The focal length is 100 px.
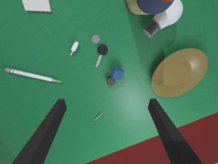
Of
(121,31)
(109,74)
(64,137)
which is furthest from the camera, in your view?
(64,137)

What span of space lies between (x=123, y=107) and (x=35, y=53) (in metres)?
0.30

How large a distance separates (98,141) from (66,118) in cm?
20.7

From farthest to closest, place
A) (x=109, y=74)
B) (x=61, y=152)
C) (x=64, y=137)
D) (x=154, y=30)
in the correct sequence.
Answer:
(x=61, y=152) > (x=64, y=137) > (x=109, y=74) > (x=154, y=30)

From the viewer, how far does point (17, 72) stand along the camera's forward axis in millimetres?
263

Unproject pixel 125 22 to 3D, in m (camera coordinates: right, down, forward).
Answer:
(0.035, -0.131, 0.230)

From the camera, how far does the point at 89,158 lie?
56.3cm

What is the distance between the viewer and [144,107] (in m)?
0.38

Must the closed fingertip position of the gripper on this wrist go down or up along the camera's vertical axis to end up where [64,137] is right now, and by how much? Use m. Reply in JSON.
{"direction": "down", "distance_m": 0.212}

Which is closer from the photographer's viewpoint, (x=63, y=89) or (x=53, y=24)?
(x=53, y=24)

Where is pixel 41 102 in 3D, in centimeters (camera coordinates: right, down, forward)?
(-21.3, 6.4, 33.1)

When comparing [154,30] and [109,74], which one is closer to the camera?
[154,30]

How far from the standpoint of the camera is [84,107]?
0.36m

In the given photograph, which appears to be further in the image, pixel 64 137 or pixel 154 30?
pixel 64 137

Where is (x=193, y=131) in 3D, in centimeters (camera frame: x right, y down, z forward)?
(153.6, 90.6, 191.5)

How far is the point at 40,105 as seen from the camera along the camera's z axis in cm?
33.8

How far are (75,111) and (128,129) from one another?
0.24 meters

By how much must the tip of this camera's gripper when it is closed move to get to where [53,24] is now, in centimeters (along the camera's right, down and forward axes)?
(-11.5, -14.6, 9.9)

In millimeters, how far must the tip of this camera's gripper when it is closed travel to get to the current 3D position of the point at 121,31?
185

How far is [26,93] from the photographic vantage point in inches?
12.13

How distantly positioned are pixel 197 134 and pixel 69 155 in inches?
96.97

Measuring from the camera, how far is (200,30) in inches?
9.97

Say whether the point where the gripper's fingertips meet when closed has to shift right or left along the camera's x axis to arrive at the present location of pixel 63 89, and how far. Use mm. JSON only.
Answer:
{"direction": "left", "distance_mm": 133}

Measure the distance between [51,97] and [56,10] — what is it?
0.23 metres

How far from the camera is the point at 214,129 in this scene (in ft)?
6.32

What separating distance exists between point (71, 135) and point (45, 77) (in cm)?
28.4

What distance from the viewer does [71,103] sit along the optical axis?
345 millimetres
